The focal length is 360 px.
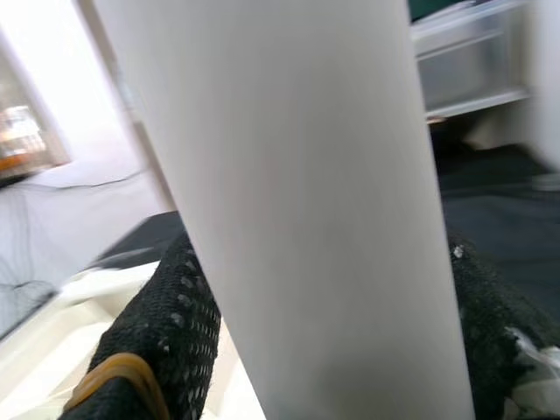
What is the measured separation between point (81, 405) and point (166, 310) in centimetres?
1.9

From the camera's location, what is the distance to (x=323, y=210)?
0.051 meters

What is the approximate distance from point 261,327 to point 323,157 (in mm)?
29

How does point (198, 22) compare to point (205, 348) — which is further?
point (205, 348)

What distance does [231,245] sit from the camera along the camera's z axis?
56 millimetres

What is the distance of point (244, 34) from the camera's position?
45mm

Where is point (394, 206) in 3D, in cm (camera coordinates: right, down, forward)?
(1.7, 0.0, 5.3)

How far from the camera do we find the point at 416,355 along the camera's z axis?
0.055 m

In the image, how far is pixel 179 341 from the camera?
62mm

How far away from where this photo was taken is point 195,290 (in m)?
0.068

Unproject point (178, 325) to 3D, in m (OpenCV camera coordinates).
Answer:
(-0.018, 0.022, 0.063)

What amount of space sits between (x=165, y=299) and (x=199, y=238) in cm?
1.5

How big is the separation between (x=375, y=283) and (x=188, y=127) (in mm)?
36

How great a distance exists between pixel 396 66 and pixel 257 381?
0.188 feet

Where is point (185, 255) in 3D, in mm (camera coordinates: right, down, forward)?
(-20, 11, 72)

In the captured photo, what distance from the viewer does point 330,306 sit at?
5.4 centimetres

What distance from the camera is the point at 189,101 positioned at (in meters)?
0.049

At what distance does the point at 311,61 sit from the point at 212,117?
0.051ft

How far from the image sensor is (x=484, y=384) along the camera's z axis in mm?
60
